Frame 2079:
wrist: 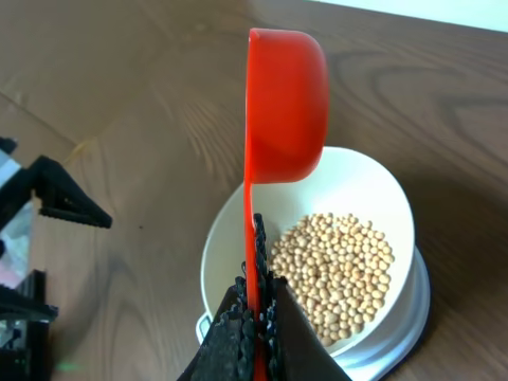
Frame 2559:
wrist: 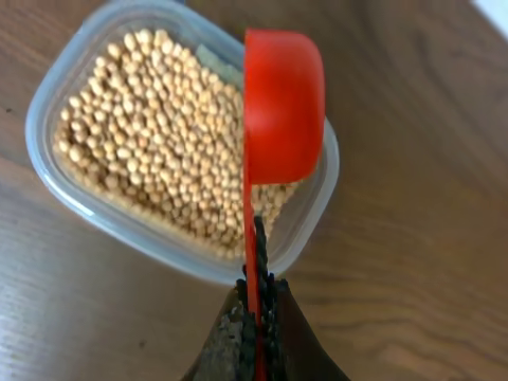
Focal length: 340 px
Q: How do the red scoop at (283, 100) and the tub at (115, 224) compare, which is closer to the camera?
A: red scoop
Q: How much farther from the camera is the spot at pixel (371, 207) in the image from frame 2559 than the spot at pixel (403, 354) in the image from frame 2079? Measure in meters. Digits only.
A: 0.063
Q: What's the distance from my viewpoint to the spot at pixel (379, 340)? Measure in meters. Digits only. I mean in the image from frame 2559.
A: 0.332
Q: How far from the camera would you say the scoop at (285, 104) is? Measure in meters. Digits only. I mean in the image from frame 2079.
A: 0.108
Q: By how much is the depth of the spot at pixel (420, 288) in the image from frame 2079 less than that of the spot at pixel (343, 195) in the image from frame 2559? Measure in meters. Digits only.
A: 0.044
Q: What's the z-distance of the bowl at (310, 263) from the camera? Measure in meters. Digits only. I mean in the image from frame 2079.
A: 0.298
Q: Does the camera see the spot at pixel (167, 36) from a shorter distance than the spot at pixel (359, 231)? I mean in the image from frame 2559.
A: Yes
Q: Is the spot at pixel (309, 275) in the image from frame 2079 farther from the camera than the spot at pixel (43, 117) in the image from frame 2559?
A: Yes
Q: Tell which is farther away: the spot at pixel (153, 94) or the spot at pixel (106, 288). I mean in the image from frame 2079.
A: spot at pixel (153, 94)
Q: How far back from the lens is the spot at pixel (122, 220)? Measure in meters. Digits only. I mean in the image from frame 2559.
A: 0.175
